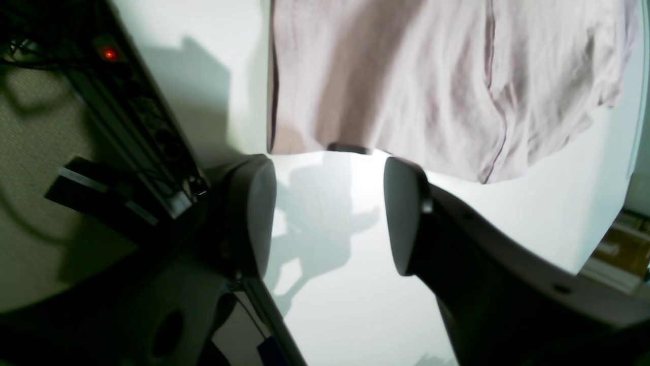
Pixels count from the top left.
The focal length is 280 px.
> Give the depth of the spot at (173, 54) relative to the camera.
10.2cm or so.
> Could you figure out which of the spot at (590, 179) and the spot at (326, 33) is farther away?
I'd go with the spot at (590, 179).
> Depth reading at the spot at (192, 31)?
I'd estimate 10.1cm.
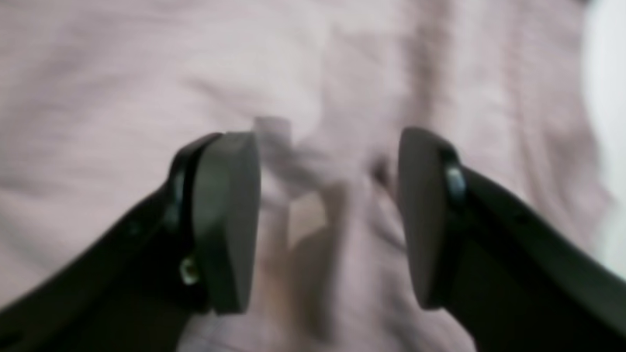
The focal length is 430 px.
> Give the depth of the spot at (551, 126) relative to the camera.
17.7cm or so.
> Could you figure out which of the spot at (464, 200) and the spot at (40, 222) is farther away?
I'd go with the spot at (40, 222).
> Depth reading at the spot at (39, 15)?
I'd estimate 16.4cm.
